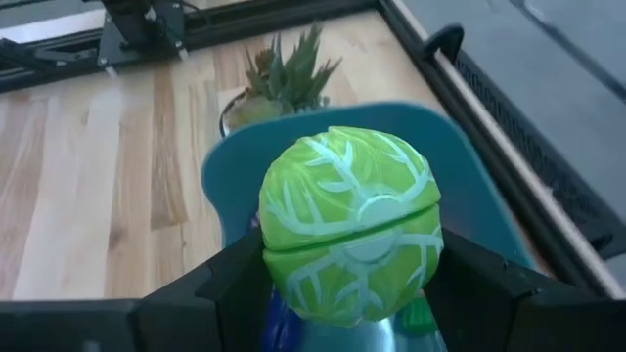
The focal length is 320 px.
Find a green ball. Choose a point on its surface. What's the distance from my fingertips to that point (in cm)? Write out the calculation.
Where the fingertips would meet: at (345, 232), depth ≈ 10.9 cm
Green ball: at (348, 181), depth ≈ 7.5 cm
Forward = object depth − fingertip depth = 7.5 − 10.9 = -3.4 cm
Right of the fingertips ≈ -0.3 cm
Down from the fingertips ≈ -1.8 cm
Total distance = √(forward² + right² + down²) = √((-3.4)² + (-0.3)² + (-1.8)²) = 3.9 cm
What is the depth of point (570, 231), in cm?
29.0
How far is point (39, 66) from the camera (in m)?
0.443
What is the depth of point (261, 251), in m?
0.084
